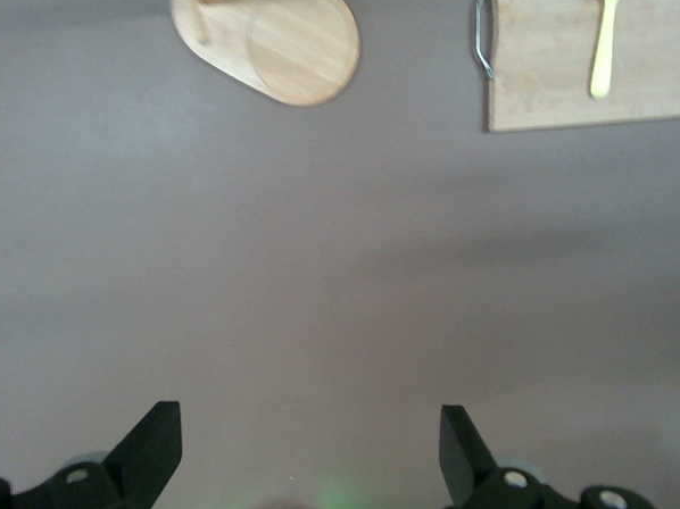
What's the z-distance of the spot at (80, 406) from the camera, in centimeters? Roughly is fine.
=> About 62 centimeters
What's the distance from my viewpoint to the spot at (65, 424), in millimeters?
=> About 624 millimeters
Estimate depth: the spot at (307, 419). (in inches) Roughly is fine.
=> About 25 inches
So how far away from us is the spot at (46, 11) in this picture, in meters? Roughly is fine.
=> About 0.50 meters
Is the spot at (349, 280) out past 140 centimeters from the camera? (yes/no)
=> No
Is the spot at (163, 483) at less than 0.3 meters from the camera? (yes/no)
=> Yes
